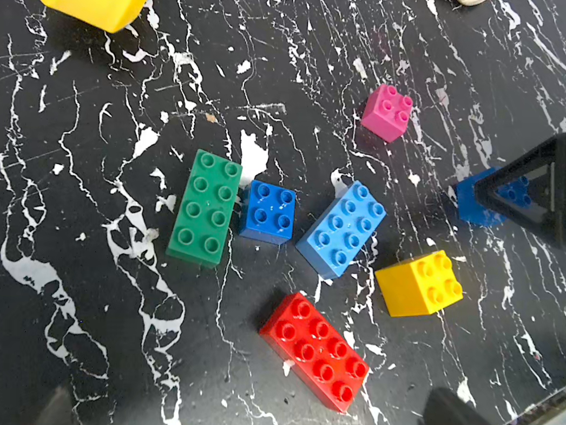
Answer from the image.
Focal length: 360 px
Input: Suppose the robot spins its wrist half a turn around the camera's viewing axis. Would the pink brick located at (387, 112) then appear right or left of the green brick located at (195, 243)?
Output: left
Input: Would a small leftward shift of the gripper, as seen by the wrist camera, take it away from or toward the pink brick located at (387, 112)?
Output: away from
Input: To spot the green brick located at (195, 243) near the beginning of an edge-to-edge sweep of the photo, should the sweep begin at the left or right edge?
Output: left
